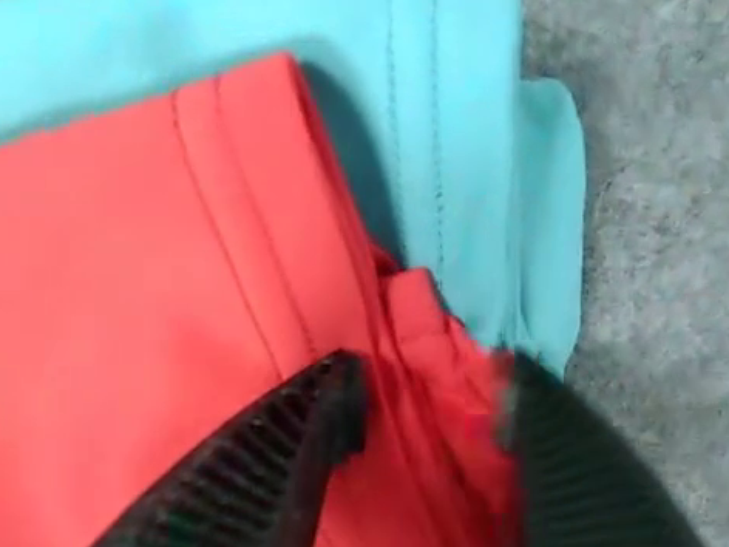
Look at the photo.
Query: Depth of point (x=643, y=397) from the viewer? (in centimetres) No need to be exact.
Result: About 15 centimetres.
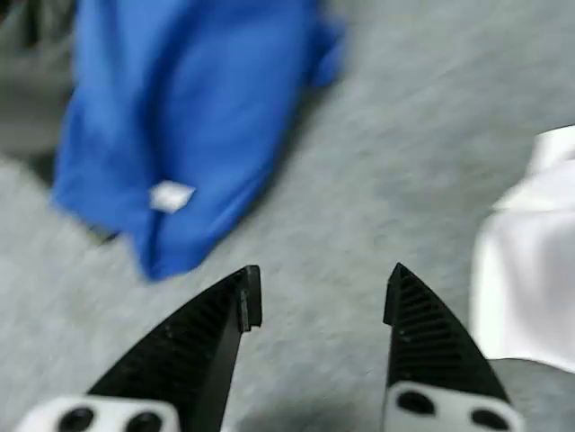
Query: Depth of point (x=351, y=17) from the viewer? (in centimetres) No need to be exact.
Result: About 23 centimetres.
